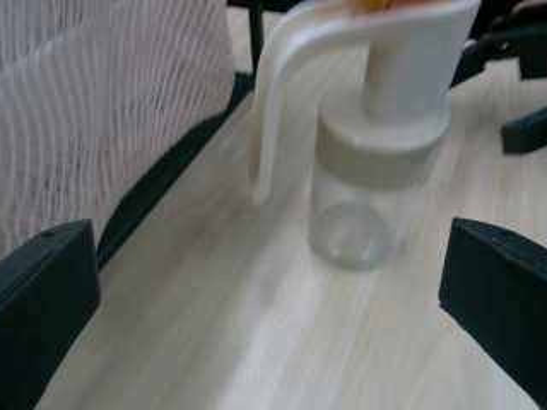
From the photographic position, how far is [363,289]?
245 mm

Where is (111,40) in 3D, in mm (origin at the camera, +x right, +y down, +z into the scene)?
(-82, -83, 180)

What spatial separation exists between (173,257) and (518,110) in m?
0.339

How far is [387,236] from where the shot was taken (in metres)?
0.226

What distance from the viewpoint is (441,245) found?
267 mm

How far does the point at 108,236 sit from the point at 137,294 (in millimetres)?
48

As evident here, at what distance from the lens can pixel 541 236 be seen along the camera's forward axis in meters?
0.271

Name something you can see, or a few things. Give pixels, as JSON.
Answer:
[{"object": "mesh bag", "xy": [31, 128]}]

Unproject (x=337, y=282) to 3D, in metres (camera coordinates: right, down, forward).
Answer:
(0.041, 0.051, 0.247)

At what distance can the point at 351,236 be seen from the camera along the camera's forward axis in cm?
22.6

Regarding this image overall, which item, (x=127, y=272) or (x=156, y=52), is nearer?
(x=156, y=52)

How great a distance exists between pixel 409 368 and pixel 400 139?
0.128 metres

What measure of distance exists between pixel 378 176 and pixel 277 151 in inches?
6.18

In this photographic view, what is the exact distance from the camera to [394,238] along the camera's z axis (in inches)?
9.10

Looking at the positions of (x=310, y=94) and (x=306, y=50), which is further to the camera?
(x=310, y=94)

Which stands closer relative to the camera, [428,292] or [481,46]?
[428,292]

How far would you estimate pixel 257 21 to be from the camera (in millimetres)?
335

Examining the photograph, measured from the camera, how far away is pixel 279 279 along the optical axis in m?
0.249
